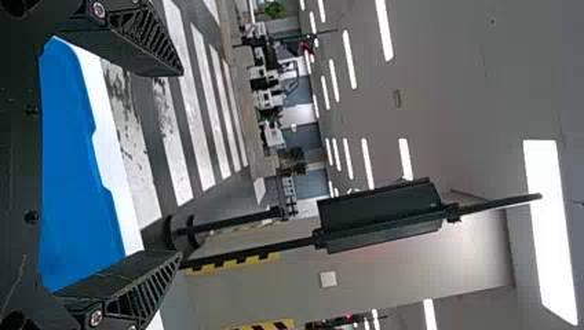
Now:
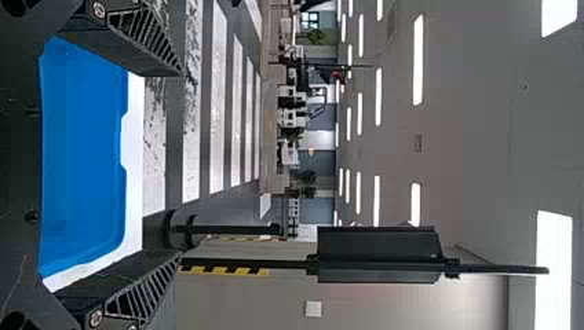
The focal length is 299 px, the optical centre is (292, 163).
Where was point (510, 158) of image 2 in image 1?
[488, 95]
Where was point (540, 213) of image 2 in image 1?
[525, 143]
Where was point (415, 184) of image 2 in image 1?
[401, 140]
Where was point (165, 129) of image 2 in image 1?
[143, 137]
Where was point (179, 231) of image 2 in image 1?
[181, 234]
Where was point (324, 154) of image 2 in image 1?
[307, 128]
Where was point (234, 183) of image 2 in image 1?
[225, 175]
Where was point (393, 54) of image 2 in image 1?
[356, 13]
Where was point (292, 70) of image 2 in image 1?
[258, 50]
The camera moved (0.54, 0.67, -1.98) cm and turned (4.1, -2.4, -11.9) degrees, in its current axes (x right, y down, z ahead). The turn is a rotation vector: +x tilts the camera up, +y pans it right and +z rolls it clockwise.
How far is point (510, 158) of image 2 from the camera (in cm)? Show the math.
Same point in image 1: (488, 95)
Lens distortion: small
Corrected for the turn = (488, 95) rotated by (-4.1, 2.4, 11.9) degrees = (512, 159)
Disparity in x = 512 − 510 = 2 px, too small to triangulate
Depth ≈ 234.0 cm
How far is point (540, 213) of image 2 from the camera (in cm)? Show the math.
Same point in image 1: (525, 143)
Lens distortion: small
Corrected for the turn = (525, 143) rotated by (-4.1, 2.4, 11.9) degrees = (543, 216)
Disparity in x = 543 − 540 = 3 px, too small to triangulate
Depth ≈ 201.5 cm
